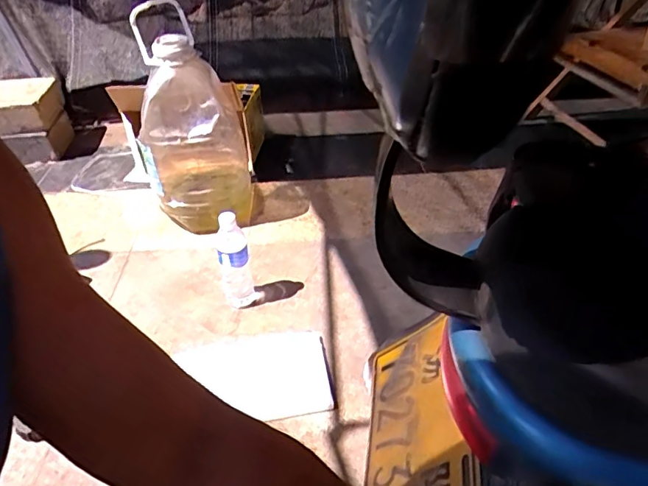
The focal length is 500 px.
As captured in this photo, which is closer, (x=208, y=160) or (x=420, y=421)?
(x=420, y=421)

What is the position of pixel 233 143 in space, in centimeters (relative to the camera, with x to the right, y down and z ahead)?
(-24.9, -27.1, 137.1)

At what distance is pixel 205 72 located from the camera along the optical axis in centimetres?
114.6

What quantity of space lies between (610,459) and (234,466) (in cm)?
24.7

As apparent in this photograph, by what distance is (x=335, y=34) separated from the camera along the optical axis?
1719mm

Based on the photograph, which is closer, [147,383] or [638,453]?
[638,453]

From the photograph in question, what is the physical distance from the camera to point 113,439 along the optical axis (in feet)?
1.062

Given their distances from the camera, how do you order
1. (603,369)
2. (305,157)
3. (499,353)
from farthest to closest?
(305,157), (499,353), (603,369)

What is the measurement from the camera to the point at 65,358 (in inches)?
12.10

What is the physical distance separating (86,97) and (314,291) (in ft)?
3.979

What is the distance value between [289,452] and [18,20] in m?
1.884

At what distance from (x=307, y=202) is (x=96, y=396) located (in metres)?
1.101

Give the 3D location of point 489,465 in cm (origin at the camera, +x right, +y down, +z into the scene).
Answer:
(8.8, 11.8, 26.7)

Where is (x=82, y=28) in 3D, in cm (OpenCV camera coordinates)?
(-84.6, -75.1, 175.0)

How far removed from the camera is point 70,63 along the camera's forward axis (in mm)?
1791

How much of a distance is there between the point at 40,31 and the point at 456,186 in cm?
152.8

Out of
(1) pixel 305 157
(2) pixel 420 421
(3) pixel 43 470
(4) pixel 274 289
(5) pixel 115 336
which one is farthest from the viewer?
(1) pixel 305 157

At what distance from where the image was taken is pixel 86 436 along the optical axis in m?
0.315

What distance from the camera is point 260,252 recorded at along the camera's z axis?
1217 millimetres

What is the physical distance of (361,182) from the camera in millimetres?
1422

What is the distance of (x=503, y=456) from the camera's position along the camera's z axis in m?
0.254

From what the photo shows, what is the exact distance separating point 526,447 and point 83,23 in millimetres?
1965
